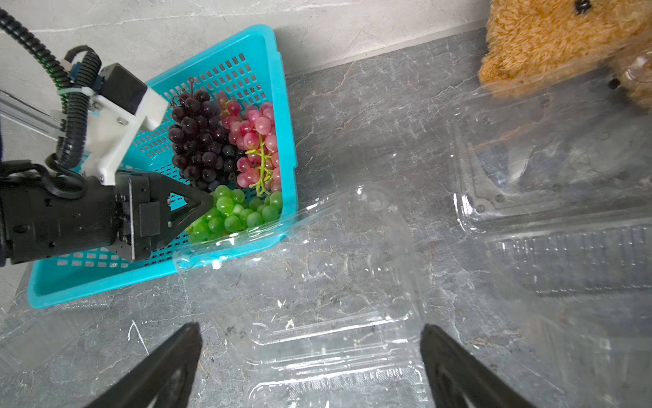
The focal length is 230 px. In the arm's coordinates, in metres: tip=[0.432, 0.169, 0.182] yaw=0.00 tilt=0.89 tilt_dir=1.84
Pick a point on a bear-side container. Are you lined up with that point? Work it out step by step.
Bear-side container: pixel (550, 159)
Where the gripper would land if it went straight down: (364, 315)
Error right in the image ~ 0.201 m
Error up in the image ~ 0.142 m
Image right, in the arm's axes = (cos(yaw), sin(yaw)) = (cos(0.00), sin(0.00)) = (1.000, 0.000)
Image up, in the arm's axes = (-sin(yaw), cos(yaw)) = (0.000, 1.000)
Move = error right * image right + error up * image up = 0.201 * (1.000, 0.000) + 0.142 * (0.000, 1.000) = (0.201, 0.142) m
Goal = tip + move = (0.432, 0.169) + (0.201, 0.142) = (0.633, 0.311) m
Distance to move = sqrt(0.201**2 + 0.142**2) = 0.246 m
Lined up (within 0.02 m)? 0.246 >= 0.02, so no
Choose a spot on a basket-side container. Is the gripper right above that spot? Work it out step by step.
Basket-side container: pixel (318, 282)
Where the gripper would land if it went straight down: (364, 315)
Error right in the image ~ -0.052 m
Error up in the image ~ 0.033 m
Image right, in the arm's axes = (cos(yaw), sin(yaw)) = (cos(0.00), sin(0.00)) = (1.000, 0.000)
Image up, in the arm's axes = (-sin(yaw), cos(yaw)) = (0.000, 1.000)
Move = error right * image right + error up * image up = -0.052 * (1.000, 0.000) + 0.033 * (0.000, 1.000) = (-0.052, 0.033) m
Goal = tip + move = (0.432, 0.169) + (-0.052, 0.033) = (0.380, 0.202) m
Distance to move = sqrt((-0.052)**2 + 0.033**2) = 0.062 m
Lined up (within 0.02 m)? 0.062 >= 0.02, so no
